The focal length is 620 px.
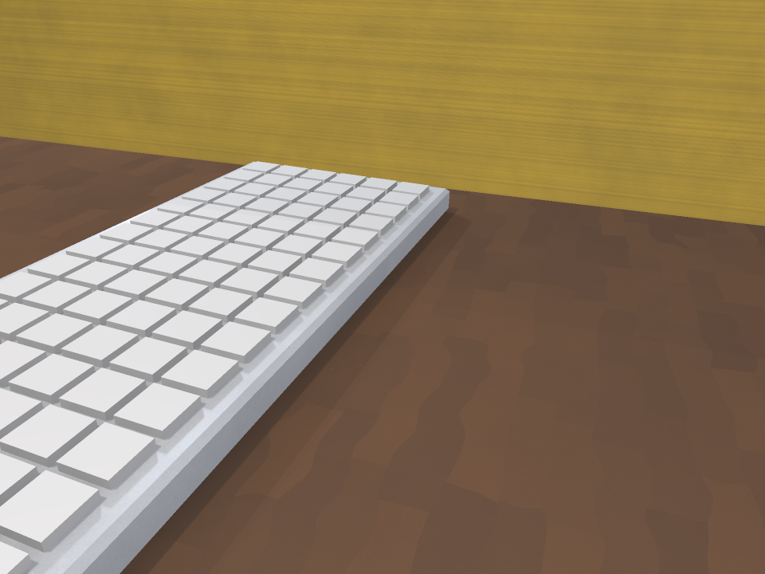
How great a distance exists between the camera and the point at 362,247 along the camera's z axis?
0.892 ft

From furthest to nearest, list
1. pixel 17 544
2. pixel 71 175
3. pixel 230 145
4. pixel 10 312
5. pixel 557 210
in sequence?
1. pixel 230 145
2. pixel 71 175
3. pixel 557 210
4. pixel 10 312
5. pixel 17 544

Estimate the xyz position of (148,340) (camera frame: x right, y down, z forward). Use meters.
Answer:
(-0.075, 0.017, 0.199)

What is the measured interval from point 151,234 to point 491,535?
0.197 metres

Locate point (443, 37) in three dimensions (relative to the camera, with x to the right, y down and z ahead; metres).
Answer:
(0.058, -0.236, 0.589)

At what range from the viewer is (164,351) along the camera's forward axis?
193mm

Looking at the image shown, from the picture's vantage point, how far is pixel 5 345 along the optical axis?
0.638 feet

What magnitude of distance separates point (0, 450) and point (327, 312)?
107 millimetres

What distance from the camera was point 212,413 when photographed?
172mm

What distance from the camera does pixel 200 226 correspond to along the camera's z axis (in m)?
0.286

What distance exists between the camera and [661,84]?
0.551 metres

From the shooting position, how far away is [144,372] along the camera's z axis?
18.3 cm

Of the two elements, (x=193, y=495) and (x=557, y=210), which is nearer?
(x=193, y=495)

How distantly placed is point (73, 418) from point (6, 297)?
3.42 inches

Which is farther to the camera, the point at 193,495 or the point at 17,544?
the point at 193,495

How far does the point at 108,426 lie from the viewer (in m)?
0.162
